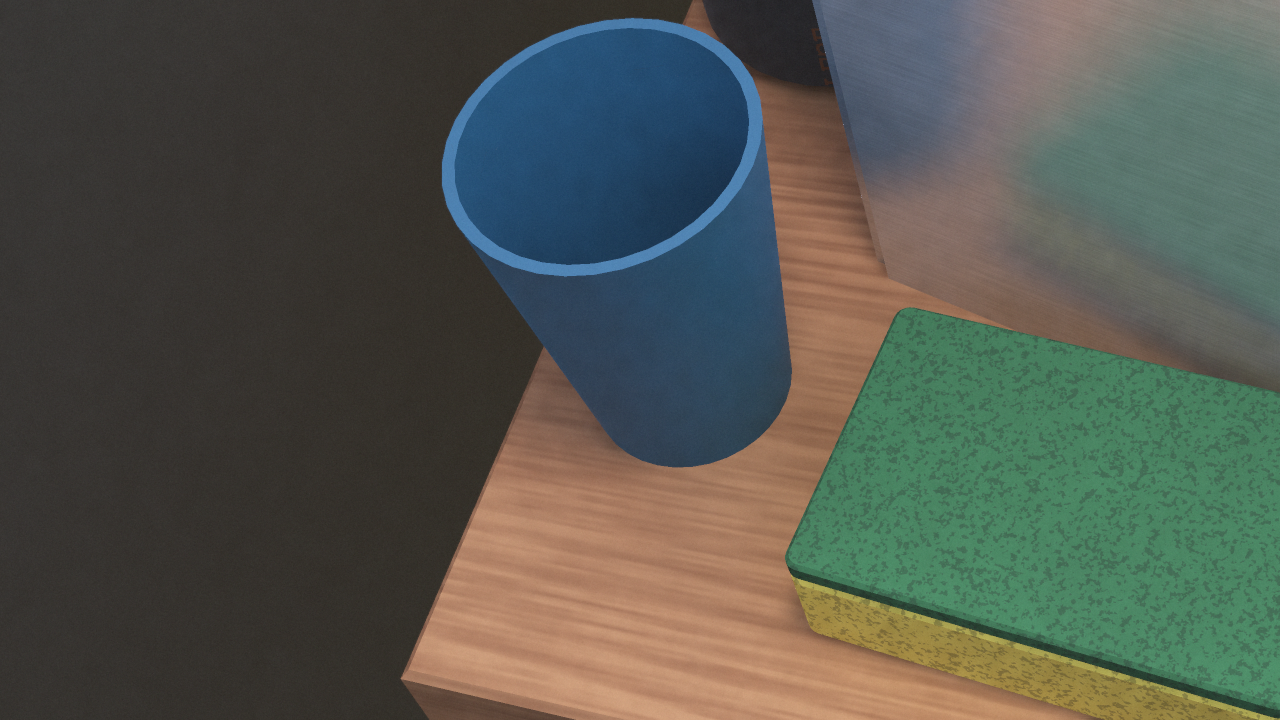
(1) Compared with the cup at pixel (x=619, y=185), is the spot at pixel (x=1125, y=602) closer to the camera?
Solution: yes
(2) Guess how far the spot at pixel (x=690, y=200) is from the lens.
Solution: It's roughly 0.557 meters from the lens.
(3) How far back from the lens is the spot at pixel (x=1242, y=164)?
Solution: 0.453 meters, roughly.
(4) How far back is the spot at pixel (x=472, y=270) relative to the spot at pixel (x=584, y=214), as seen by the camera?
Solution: 0.488 meters behind.
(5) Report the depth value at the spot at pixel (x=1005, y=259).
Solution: The camera is 0.538 meters from the spot at pixel (x=1005, y=259).
